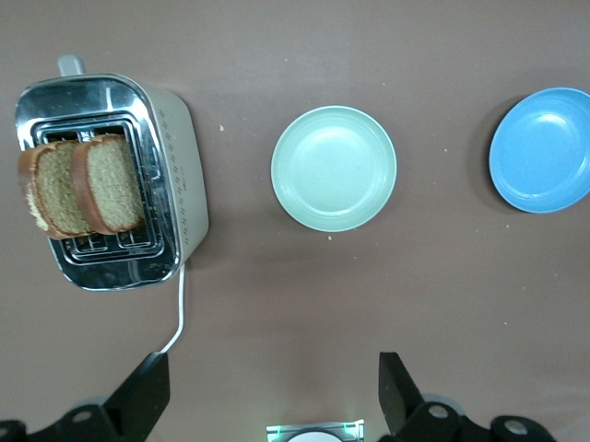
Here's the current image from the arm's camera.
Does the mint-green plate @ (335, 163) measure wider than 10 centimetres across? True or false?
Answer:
true
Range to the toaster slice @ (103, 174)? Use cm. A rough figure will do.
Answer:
38 centimetres
